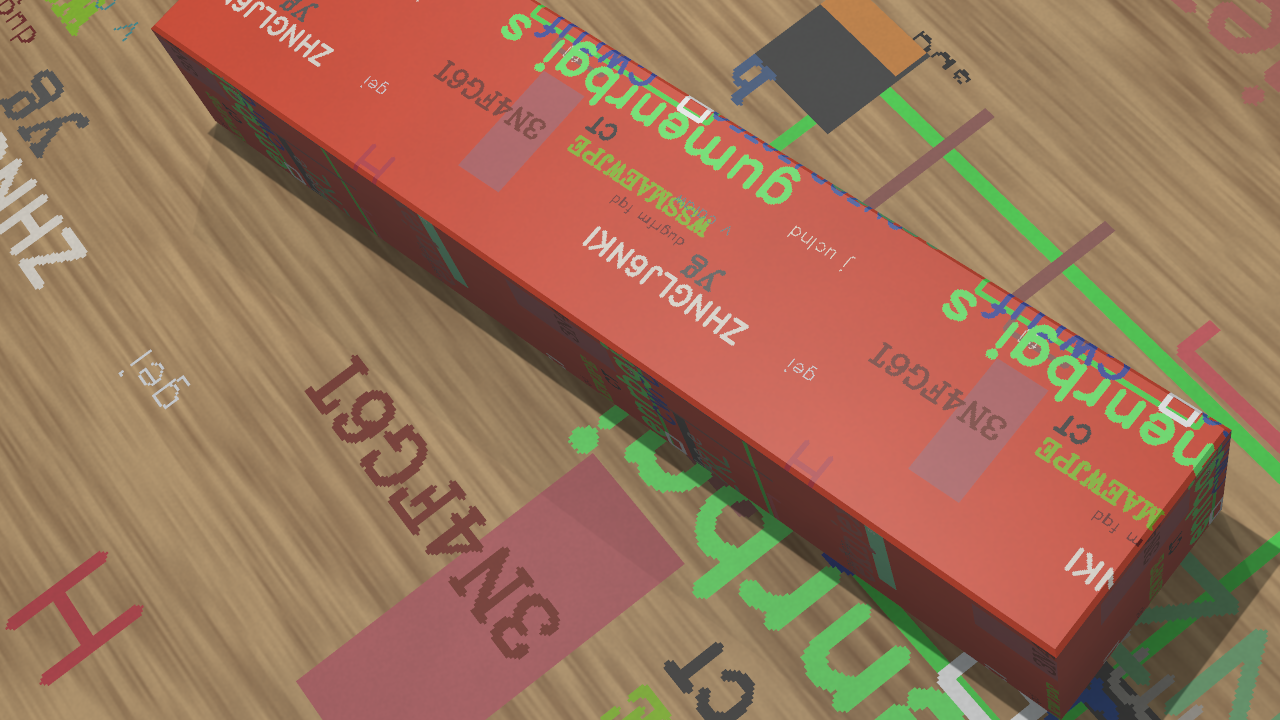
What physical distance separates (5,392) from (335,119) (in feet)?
0.29

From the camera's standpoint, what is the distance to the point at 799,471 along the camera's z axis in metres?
0.34

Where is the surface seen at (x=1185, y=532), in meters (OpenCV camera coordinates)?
(0.086, 0.027, 0.341)

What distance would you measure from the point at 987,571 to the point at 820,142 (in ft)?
0.35

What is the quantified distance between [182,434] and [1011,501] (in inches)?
6.28

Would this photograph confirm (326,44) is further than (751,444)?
Yes

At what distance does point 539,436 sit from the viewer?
1.264 feet

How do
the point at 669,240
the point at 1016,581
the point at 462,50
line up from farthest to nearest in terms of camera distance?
the point at 462,50 > the point at 669,240 > the point at 1016,581

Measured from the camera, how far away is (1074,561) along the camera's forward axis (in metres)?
0.32

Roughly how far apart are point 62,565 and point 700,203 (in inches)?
5.36

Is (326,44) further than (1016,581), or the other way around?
(326,44)

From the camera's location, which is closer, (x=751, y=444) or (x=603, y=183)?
(x=751, y=444)

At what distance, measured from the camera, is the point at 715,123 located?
1.200 feet

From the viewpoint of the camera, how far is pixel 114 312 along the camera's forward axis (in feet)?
1.36

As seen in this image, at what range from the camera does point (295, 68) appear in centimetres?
38.8

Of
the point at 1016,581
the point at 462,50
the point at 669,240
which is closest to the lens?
the point at 1016,581

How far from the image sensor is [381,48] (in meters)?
0.39

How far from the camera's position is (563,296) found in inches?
14.06

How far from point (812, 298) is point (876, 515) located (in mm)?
39

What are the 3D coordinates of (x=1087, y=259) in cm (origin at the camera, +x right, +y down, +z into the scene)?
(7.9, -1.8, 37.9)

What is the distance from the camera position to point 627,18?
42.1 cm

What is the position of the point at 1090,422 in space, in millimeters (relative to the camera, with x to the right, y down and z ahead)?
(69, 10, 329)

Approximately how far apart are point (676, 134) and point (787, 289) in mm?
36
